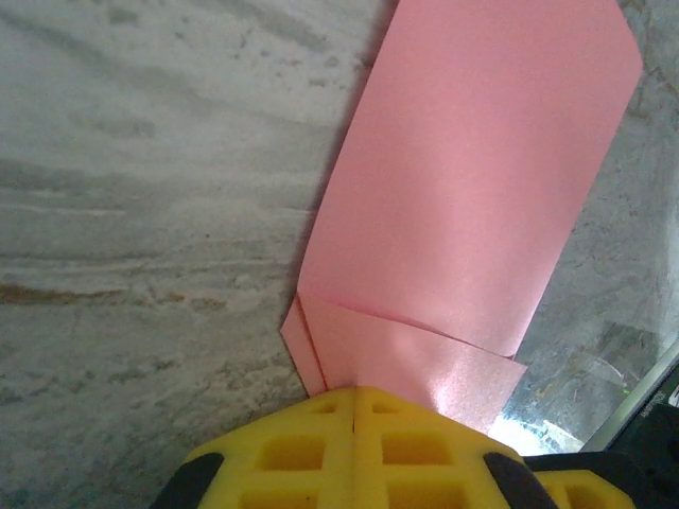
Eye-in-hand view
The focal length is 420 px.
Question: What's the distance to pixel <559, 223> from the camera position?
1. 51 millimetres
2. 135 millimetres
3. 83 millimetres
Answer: 2.

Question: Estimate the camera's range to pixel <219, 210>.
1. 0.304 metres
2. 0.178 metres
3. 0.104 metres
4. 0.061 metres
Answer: 4.

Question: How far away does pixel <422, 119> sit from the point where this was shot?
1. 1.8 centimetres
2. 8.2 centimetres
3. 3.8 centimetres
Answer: 2.

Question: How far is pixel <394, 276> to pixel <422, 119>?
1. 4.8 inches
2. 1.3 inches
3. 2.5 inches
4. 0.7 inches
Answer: 2.

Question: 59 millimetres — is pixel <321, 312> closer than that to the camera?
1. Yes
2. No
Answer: 2.

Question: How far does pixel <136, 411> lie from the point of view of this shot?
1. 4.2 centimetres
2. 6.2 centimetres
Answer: 2.

